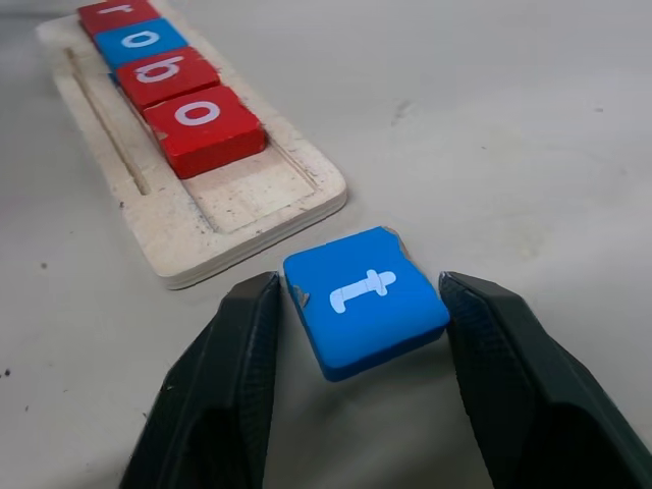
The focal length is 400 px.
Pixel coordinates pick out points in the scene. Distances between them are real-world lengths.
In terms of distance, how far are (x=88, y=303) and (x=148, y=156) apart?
0.163 feet

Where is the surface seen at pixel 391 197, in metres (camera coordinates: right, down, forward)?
(0.020, -0.014, 0.116)

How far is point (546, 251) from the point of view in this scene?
103 mm

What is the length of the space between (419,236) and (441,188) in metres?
0.020

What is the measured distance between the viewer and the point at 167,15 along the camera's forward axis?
7.23 inches

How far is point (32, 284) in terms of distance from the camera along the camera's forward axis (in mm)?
100

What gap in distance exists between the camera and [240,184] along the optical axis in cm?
11.8

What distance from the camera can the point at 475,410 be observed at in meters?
0.081

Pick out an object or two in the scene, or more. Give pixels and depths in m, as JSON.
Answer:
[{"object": "wooden tray", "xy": [195, 239], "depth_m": 0.103}]

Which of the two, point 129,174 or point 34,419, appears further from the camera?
point 129,174

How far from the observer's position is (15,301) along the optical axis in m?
0.098

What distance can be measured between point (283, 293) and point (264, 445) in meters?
0.037

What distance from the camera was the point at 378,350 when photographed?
0.081m

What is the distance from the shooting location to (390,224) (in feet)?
0.363

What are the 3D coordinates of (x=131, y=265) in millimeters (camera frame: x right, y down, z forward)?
(-48, 5, 102)

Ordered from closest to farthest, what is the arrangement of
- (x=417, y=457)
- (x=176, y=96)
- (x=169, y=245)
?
(x=417, y=457) → (x=169, y=245) → (x=176, y=96)

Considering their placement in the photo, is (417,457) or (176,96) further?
(176,96)

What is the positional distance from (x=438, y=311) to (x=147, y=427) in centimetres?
6.0
